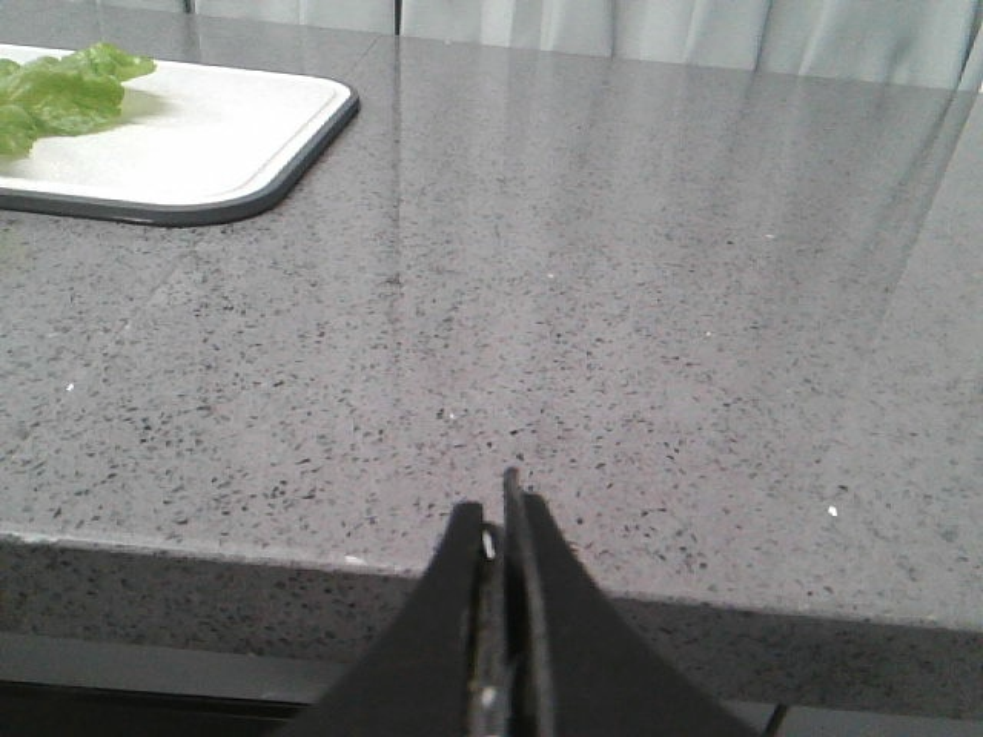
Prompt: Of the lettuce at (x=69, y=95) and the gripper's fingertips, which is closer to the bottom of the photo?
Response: the gripper's fingertips

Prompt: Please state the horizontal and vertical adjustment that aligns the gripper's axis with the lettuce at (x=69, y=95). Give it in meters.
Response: left: 0.224 m, up: 0.056 m

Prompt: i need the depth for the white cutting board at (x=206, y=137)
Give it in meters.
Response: 0.409 m

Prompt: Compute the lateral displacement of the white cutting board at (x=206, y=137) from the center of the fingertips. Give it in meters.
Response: left: 0.156 m

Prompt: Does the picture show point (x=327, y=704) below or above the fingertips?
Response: below

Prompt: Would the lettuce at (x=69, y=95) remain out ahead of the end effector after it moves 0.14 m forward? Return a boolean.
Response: true

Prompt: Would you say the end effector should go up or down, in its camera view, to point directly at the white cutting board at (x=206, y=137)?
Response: up

